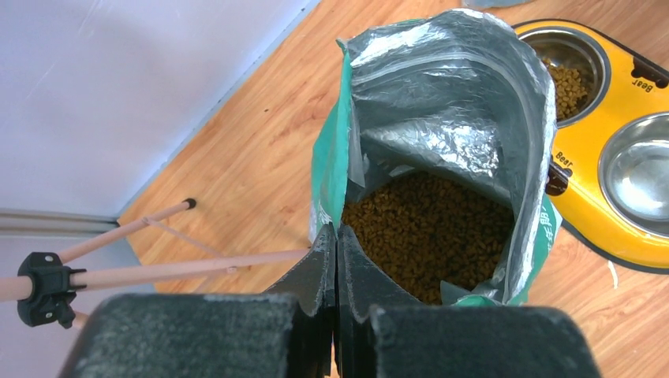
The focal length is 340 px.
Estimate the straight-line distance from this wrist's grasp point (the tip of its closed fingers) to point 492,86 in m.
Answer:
0.106

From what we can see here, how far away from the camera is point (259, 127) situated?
0.595m

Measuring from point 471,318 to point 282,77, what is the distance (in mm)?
611

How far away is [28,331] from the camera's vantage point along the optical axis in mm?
449

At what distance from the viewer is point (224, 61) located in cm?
59.4

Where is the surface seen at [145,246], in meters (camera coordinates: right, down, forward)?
(-0.368, 0.102, 0.638)

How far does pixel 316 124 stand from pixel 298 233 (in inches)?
7.05

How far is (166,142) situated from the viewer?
63.8 cm

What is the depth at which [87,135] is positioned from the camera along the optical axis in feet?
1.731

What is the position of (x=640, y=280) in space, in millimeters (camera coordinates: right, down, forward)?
(349, 103, 391)

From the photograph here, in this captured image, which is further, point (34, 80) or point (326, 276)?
point (34, 80)

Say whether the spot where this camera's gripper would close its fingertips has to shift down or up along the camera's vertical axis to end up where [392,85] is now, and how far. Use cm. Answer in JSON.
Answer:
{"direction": "up", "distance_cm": 7.6}

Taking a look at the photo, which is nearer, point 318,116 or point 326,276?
point 326,276

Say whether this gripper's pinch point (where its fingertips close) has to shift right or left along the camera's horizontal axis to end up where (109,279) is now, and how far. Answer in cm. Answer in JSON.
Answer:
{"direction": "left", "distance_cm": 21.1}

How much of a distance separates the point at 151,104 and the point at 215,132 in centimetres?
11.2

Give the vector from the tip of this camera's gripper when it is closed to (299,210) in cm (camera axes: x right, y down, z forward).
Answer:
(-6.4, 1.2, 39.7)

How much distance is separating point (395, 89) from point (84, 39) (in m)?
0.454

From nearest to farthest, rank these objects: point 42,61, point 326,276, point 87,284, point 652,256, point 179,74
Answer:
point 326,276
point 87,284
point 652,256
point 42,61
point 179,74

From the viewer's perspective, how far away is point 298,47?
594mm

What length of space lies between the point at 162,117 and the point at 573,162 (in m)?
0.624

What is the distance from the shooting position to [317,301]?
73 mm

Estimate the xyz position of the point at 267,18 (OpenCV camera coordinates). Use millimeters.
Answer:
(-126, -299, 582)

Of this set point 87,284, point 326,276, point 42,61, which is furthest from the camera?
point 42,61

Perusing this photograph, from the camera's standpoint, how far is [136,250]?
64.5cm

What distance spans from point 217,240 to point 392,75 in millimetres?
496

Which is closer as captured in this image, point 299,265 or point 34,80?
point 299,265

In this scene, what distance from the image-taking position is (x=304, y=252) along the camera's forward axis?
19.50 inches
